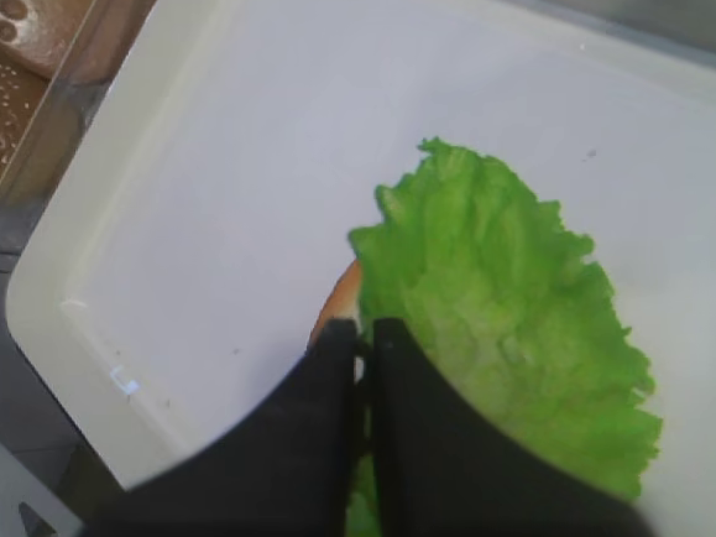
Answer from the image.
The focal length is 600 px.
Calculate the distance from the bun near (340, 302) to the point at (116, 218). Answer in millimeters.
Approx. 158mm.

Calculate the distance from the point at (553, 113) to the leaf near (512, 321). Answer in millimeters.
Approx. 97mm.

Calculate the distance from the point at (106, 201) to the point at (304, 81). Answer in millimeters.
Approx. 128mm.

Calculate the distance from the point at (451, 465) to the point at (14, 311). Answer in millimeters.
Approx. 299mm.

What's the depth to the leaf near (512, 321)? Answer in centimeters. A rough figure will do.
Approx. 14cm.

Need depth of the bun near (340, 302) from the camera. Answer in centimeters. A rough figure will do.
Approx. 21cm.

